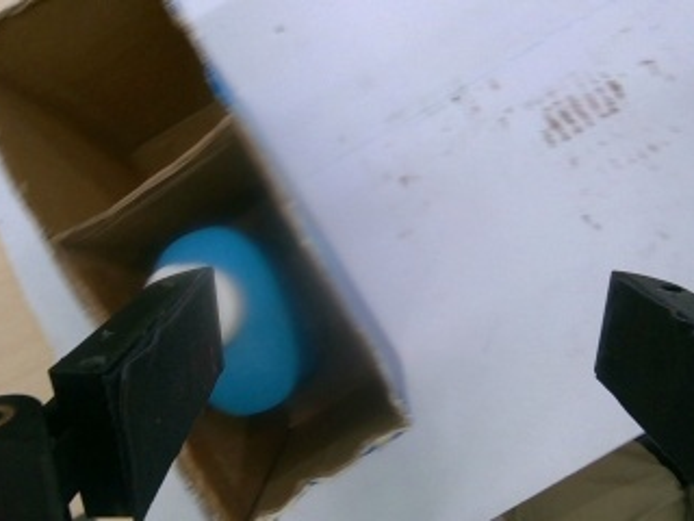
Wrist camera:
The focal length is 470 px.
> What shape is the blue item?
A rounded oblong
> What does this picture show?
It shows a gripper's view of a divided cardboard box with a blue and white object inside, resting on a marked white surface.
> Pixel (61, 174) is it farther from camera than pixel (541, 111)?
no
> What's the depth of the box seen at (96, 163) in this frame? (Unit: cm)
approximately 30.0 cm
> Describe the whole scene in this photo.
An open cardboard box with a divider sits on a white surface with some brownish smudges. One compartment holds a smooth blue object with a white round part, while the other looks empty. Dark gripper fingers reach in from the left and right edges.
